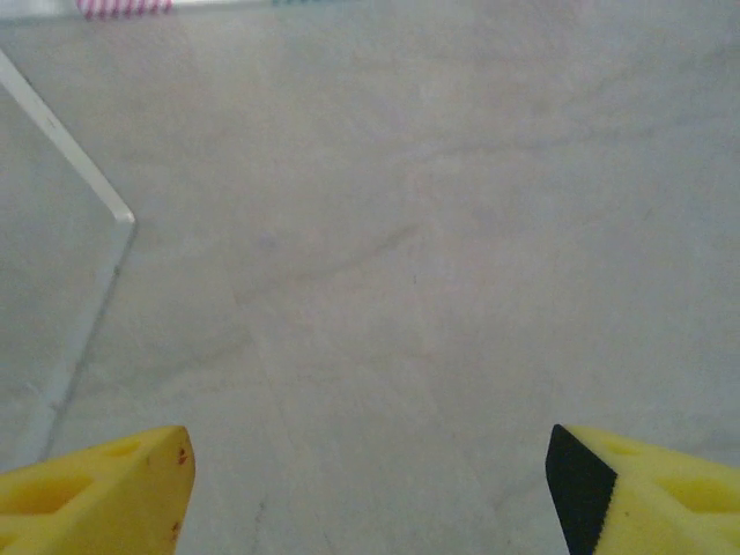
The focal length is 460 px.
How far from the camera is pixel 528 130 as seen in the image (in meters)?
0.257

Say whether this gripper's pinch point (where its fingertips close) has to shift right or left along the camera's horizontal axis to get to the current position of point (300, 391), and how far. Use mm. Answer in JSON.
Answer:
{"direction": "left", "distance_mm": 28}

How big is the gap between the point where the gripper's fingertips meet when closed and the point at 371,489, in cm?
7.9

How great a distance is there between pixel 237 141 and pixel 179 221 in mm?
66

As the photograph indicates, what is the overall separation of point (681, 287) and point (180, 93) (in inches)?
12.62

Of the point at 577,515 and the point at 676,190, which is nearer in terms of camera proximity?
the point at 577,515

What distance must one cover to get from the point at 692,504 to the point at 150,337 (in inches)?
7.96

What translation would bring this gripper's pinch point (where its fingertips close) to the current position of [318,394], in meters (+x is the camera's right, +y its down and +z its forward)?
(-0.020, 0.012, 0.090)

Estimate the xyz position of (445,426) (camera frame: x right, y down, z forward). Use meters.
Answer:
(0.031, 0.055, 0.171)

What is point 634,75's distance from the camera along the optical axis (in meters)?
0.274

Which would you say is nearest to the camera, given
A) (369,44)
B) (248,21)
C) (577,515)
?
(577,515)

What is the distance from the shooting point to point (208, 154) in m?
0.275

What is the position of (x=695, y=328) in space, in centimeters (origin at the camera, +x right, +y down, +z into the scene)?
(13.3, 2.0, 18.1)

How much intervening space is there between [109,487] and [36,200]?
0.270 meters

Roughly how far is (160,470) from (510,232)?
18.4 centimetres

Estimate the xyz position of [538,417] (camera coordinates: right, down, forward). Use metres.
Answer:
(0.065, 0.052, 0.169)

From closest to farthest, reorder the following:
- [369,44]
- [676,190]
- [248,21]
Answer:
[676,190], [369,44], [248,21]

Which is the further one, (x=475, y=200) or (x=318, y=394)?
(x=475, y=200)

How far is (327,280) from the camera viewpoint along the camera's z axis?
0.702 feet

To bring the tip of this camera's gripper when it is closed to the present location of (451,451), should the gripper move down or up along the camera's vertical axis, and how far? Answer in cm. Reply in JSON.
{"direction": "down", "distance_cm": 2.8}

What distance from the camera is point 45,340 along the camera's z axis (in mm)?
212

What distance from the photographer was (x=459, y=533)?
15.1 centimetres

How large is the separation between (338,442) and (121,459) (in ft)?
0.350

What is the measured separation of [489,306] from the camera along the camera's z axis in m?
0.197

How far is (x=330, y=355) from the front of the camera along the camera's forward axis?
192mm

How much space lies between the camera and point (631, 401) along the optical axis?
16.8cm

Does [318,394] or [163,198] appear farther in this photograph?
[163,198]
